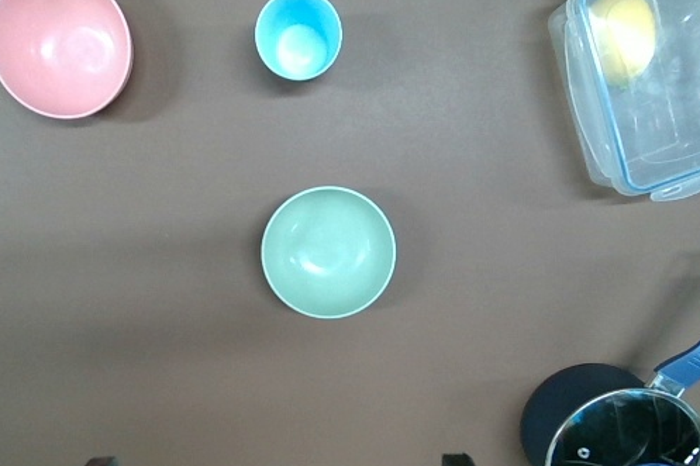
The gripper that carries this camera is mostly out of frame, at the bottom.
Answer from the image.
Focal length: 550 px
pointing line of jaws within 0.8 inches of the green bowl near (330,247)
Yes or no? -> no
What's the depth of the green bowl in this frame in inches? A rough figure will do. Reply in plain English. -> 23 inches, roughly.
